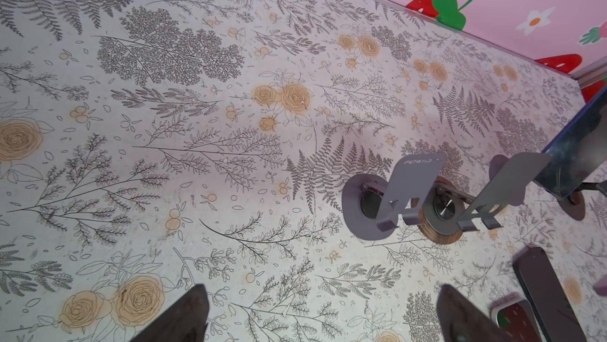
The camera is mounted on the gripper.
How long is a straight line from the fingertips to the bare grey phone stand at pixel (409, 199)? roughly 183 millimeters
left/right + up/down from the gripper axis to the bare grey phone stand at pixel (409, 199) right 94 millimeters and down 57 millimeters
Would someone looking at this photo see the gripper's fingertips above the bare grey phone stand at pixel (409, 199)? no
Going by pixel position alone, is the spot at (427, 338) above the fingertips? no
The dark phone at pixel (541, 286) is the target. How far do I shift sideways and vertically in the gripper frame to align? right 335 millimeters and down 227 millimeters
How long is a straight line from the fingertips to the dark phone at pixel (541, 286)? roughly 440 millimeters
